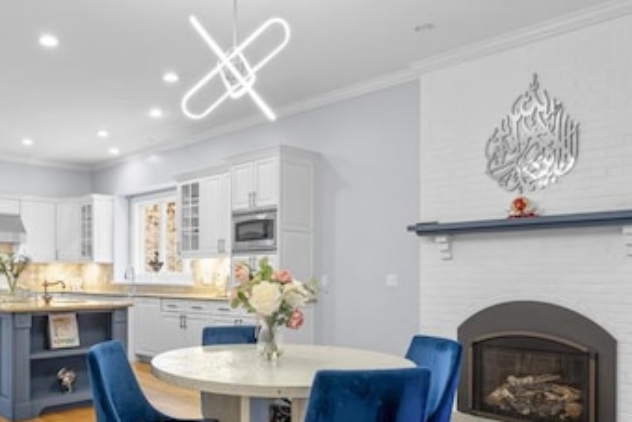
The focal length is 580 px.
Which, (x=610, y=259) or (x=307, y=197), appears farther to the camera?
(x=307, y=197)

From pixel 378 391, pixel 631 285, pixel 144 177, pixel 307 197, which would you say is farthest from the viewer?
pixel 144 177

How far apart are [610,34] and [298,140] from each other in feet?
9.40

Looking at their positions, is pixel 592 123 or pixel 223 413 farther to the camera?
pixel 592 123

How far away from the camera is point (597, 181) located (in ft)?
14.1

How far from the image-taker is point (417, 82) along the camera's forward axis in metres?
5.33

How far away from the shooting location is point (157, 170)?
795 centimetres

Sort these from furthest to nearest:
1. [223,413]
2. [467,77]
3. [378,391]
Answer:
[467,77] → [223,413] → [378,391]

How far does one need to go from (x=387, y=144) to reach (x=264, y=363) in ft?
11.0

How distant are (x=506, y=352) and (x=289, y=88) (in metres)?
3.06

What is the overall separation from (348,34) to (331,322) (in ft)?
8.77

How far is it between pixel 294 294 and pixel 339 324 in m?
3.13

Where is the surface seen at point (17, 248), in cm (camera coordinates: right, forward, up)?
(-441, 797, -54)

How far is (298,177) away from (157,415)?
138 inches

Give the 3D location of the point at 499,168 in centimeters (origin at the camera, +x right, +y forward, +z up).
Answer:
(137, 474, 30)

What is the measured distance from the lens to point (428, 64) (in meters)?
5.14

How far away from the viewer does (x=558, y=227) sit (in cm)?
437

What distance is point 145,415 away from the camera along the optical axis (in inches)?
105

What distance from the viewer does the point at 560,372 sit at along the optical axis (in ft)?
14.3

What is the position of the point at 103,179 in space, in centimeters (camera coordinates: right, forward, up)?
(-343, 897, 51)

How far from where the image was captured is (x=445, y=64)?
5.07 m

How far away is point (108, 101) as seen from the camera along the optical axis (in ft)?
19.2
